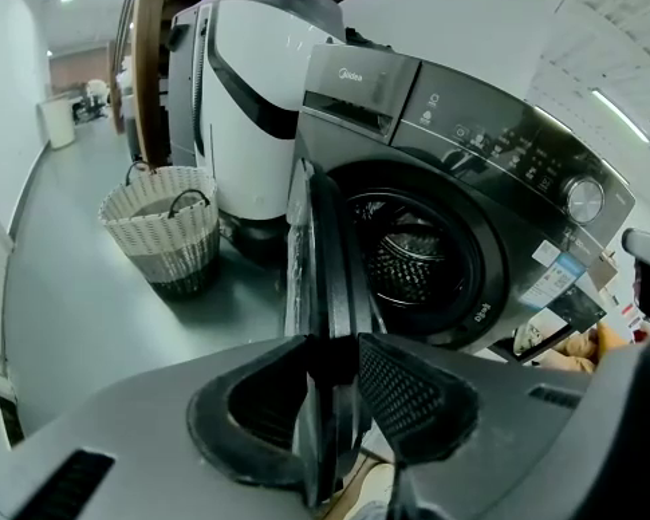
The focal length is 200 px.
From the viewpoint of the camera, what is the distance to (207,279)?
783 mm

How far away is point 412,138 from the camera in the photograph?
248 millimetres

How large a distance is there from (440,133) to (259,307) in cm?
82.2

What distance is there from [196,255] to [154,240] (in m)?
0.158

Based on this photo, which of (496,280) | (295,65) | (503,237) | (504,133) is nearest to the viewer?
(504,133)

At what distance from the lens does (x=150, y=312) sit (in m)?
0.682

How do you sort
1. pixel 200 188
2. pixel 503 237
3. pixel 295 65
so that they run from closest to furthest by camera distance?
pixel 503 237, pixel 295 65, pixel 200 188

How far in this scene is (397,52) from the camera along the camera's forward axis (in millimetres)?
188

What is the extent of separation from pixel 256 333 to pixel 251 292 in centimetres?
17.9

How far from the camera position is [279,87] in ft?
1.594

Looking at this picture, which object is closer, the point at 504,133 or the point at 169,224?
the point at 504,133

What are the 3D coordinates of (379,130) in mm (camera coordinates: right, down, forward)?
(84, -196, 266)

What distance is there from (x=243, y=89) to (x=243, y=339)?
85.8cm

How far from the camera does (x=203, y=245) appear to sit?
652mm

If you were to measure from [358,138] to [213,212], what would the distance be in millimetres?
560

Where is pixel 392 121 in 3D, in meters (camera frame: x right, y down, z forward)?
(0.098, -0.202, 0.247)

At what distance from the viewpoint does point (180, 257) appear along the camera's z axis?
604 millimetres

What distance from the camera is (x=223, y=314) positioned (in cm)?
76.5

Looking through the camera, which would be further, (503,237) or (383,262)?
(383,262)

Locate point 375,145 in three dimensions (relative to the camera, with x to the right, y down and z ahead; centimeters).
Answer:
(8.1, -18.1, 28.4)

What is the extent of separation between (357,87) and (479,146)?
0.202m

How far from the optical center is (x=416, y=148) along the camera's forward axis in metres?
0.253

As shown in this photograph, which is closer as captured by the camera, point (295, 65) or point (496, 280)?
point (496, 280)
